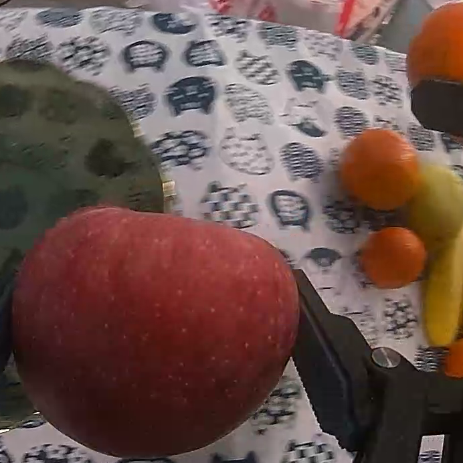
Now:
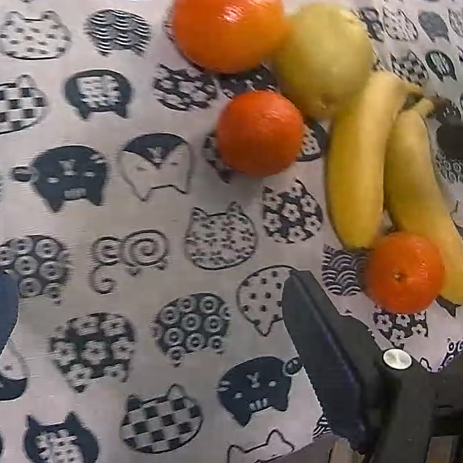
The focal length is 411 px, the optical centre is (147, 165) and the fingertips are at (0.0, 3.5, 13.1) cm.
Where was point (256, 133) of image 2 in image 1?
[398, 257]
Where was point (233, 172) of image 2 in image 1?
[369, 283]
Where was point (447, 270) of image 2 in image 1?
out of view
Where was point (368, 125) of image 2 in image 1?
[457, 259]
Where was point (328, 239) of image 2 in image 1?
[420, 339]
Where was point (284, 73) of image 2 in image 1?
[411, 216]
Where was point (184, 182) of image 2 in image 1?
[339, 287]
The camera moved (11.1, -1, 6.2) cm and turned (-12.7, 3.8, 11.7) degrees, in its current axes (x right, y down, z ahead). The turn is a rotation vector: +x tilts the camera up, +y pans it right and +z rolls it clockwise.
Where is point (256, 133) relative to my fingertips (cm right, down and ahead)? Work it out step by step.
Match in image 1: (398, 257)
Lens distortion: too large to triangulate
Depth ≈ 20.4 cm
Right of the camera = (x - centre x) * depth / focal length = (256 - 147) * 20.4 / 411 = 5.4 cm
Down from the camera = (y - centre y) * depth / focal length = (133 - 165) * 20.4 / 411 = -1.6 cm
From the fingertips = (right, down, depth) - fingertips = (5.4, -1.6, 20.4) - (0.0, 3.5, 13.1) = (5.4, -5.1, 7.3) cm
Would the fingertips close on that exact spot? no
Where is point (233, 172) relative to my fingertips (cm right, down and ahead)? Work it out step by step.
Match in image 1: (369, 283)
Lens distortion: too large to triangulate
Depth ≈ 23.5 cm
Right of the camera = (x - centre x) * depth / focal length = (233 - 147) * 23.5 / 411 = 4.9 cm
Down from the camera = (y - centre y) * depth / focal length = (172 - 165) * 23.5 / 411 = 0.4 cm
From the fingertips = (right, down, depth) - fingertips = (4.9, 0.4, 23.5) - (0.0, 3.5, 13.1) = (4.9, -3.1, 10.4) cm
Would the fingertips close on that exact spot? no
